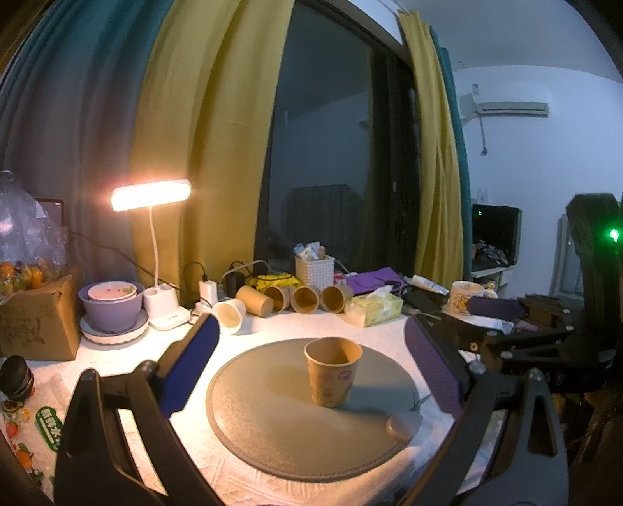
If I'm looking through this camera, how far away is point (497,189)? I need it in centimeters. 160 centimetres.
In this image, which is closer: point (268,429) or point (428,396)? Point (268,429).
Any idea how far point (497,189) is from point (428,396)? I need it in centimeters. 215 centimetres.
